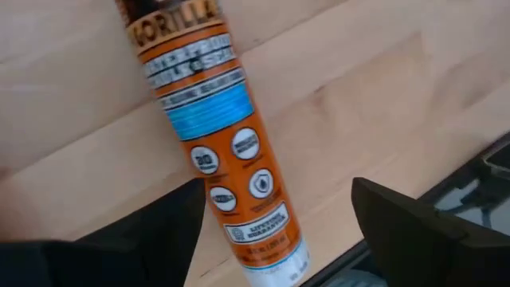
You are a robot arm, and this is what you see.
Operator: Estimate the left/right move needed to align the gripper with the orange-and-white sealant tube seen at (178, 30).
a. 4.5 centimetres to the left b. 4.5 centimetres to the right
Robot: a
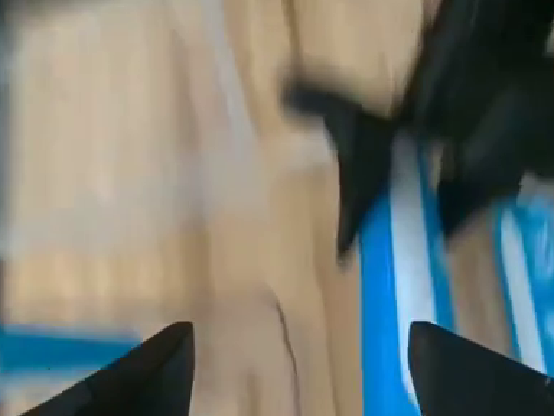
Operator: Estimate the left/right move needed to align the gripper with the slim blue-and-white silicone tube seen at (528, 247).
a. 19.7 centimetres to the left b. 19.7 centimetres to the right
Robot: b
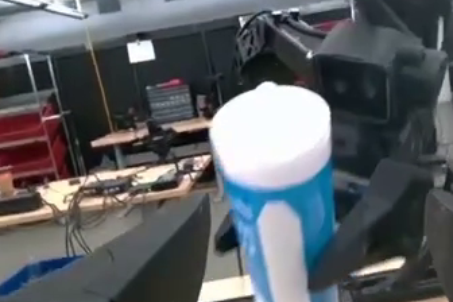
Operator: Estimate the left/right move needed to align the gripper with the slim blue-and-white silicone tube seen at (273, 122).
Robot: 1.3 centimetres to the left
